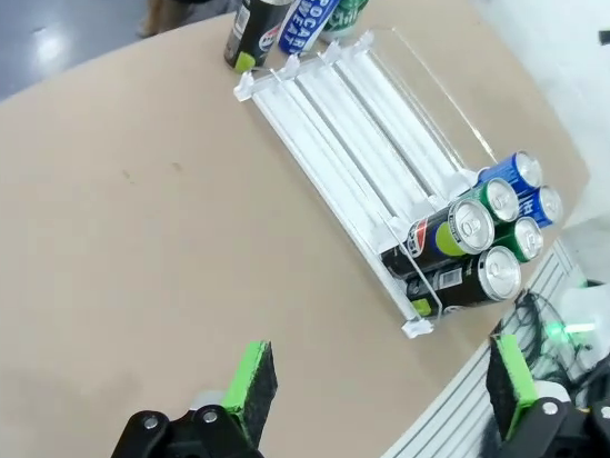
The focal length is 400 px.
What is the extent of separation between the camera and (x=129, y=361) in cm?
35.3

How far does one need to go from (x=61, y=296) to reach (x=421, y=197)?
1.501 feet

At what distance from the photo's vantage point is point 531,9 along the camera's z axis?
4.779 feet

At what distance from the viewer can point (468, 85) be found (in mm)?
672

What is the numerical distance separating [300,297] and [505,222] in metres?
0.239

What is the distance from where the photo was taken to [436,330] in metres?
0.495

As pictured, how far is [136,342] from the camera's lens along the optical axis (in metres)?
0.361

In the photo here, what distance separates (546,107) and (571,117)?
111.0 centimetres

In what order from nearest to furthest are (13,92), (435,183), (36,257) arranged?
(36,257), (435,183), (13,92)

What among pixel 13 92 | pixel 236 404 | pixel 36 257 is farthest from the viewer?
pixel 13 92

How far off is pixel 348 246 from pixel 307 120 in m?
0.167

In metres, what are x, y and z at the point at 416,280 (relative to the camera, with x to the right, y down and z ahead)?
(0.129, 0.061, 0.456)

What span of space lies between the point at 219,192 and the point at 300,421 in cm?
26.4

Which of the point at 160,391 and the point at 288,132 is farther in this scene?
the point at 288,132

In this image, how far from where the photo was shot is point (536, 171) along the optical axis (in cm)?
44.7

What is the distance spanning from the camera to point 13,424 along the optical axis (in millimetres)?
285

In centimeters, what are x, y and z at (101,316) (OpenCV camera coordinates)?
(-20.0, 8.5, 35.5)

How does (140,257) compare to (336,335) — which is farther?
(336,335)

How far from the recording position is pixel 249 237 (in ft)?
1.434

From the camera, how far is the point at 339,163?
0.498 m

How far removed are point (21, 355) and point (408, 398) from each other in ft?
1.423

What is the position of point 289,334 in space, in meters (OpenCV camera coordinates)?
(-0.017, 0.113, 0.422)

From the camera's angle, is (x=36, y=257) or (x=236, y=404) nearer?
(x=236, y=404)
